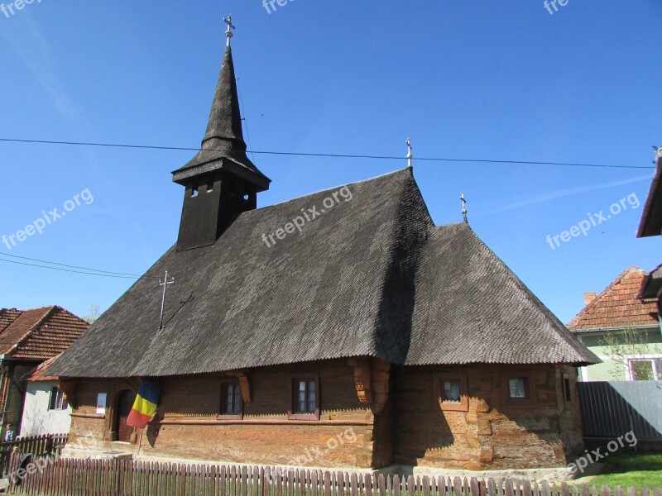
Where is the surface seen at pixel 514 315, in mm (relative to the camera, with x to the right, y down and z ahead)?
(4100, 1509, 11430)

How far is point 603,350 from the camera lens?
17734mm

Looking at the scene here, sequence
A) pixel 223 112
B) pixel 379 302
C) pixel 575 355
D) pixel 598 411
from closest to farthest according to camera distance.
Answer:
pixel 575 355 → pixel 379 302 → pixel 598 411 → pixel 223 112

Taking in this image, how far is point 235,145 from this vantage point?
2209 cm

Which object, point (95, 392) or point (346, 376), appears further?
point (95, 392)

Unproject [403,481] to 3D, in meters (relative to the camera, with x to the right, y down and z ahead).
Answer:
(1.14, 3.67, 8.02)

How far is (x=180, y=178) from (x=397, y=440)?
14.5 m

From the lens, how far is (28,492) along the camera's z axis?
11.9m

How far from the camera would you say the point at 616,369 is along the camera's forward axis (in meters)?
17.4

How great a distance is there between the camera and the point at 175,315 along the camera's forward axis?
16500mm

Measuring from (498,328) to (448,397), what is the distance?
6.19 feet

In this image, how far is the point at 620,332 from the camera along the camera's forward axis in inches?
682

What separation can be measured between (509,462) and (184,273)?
13027 millimetres

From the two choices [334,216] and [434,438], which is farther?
[334,216]

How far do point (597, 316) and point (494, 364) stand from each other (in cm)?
941

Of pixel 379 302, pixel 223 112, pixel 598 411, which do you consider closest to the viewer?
pixel 379 302

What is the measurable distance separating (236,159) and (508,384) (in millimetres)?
14650

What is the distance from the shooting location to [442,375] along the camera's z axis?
1140 cm

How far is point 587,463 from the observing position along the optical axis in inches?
438

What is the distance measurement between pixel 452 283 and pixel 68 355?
13.1 meters

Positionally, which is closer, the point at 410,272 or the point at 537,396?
the point at 537,396

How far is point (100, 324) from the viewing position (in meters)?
18.8

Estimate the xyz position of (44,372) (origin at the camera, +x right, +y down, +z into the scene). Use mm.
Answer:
(-9277, 4029, 16531)
